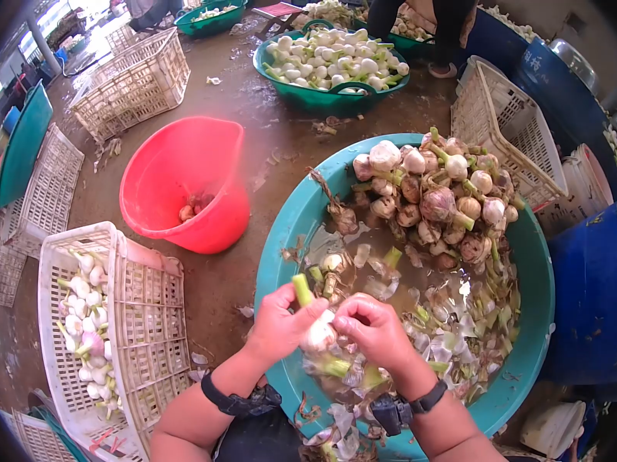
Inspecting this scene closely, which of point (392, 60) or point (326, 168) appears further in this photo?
point (392, 60)

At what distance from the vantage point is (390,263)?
489 mm

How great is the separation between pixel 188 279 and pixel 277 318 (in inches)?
16.69

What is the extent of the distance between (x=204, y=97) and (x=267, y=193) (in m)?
0.600

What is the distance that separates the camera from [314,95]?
24.43 inches

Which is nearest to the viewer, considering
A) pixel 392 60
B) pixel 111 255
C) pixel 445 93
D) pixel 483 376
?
pixel 111 255

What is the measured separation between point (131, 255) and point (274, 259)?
0.286 meters

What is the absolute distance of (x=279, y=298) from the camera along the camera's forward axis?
271mm

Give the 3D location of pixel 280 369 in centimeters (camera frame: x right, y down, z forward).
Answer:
(-4.5, 22.0, 32.7)

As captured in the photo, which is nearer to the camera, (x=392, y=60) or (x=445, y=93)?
(x=392, y=60)

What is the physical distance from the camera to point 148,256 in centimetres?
42.7

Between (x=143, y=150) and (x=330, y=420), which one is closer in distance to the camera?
(x=330, y=420)

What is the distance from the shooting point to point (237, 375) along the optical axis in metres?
0.227

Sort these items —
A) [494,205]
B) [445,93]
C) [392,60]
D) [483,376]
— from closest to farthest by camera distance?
[494,205] < [483,376] < [392,60] < [445,93]

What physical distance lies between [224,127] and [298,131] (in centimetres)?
33.3

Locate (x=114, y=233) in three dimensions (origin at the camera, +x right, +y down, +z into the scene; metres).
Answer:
(-0.338, 0.004, 0.311)

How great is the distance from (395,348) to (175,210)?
612mm

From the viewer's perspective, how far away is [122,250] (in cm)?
33.8

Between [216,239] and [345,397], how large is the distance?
42.9 cm

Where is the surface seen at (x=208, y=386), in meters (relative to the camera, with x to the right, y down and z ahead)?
(-0.124, 0.190, 0.226)

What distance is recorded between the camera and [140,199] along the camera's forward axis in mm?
440

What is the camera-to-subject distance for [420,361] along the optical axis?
230 millimetres

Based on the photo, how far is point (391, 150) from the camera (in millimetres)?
387
